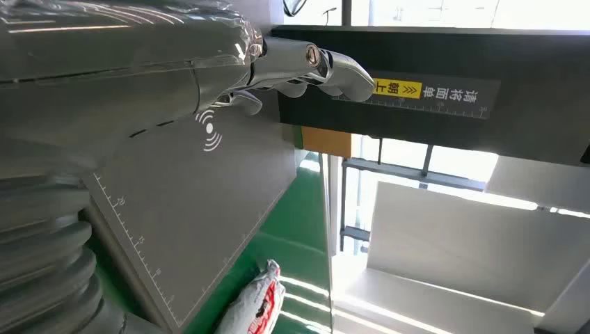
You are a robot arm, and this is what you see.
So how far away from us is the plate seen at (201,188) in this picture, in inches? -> Looks like 11.6 in.
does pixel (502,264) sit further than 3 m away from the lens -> Nope.
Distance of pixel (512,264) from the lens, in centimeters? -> About 191.5 cm from the camera.
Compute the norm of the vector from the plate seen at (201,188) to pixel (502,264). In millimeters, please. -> roughly 2259 mm
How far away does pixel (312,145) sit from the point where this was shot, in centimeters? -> Looks like 53.7 cm.
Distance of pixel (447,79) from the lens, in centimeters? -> Estimated at 29.9 cm.
